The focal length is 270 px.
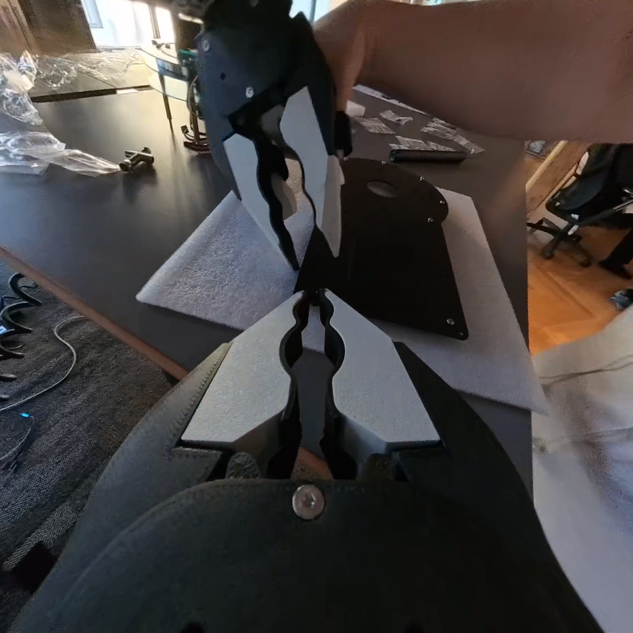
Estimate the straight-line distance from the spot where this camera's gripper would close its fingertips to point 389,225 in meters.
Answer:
0.156

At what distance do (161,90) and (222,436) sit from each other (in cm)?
37.1

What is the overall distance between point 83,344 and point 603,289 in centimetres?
379.7

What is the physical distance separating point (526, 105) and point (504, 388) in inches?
8.74

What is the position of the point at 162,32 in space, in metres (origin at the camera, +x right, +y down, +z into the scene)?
(-1.799, -3.304, 3.093)

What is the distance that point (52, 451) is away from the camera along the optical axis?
94.9 cm

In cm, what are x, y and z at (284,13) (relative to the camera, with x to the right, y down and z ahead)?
(-1.8, -16.9, 14.8)

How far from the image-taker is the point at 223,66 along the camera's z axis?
170mm

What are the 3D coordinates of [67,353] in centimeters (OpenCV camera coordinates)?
(-109.3, 16.4, 116.6)

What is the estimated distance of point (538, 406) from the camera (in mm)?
176

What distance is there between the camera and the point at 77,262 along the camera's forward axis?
182 mm

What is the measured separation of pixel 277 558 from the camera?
4.3cm

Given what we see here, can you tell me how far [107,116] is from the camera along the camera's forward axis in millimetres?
325

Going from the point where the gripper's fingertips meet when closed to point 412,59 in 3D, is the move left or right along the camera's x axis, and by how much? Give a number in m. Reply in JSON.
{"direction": "right", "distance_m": 0.075}

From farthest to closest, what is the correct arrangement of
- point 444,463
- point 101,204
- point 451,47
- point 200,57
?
point 101,204 → point 451,47 → point 200,57 → point 444,463

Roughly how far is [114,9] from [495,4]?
4.392m

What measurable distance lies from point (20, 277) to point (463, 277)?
1887 millimetres

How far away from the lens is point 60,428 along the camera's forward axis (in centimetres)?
99.5

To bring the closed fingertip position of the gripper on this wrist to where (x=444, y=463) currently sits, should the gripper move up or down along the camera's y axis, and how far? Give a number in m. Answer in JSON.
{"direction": "down", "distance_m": 0.047}

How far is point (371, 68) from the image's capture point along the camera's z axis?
21.4 cm

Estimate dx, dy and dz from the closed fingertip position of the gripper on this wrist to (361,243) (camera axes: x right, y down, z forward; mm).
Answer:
(41, -51, 87)

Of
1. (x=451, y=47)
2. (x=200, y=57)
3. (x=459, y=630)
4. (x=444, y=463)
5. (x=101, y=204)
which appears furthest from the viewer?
(x=101, y=204)

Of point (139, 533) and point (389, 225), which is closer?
point (139, 533)

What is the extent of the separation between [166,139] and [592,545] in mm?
502

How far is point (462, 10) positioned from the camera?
0.622 ft

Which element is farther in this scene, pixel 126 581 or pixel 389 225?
pixel 389 225
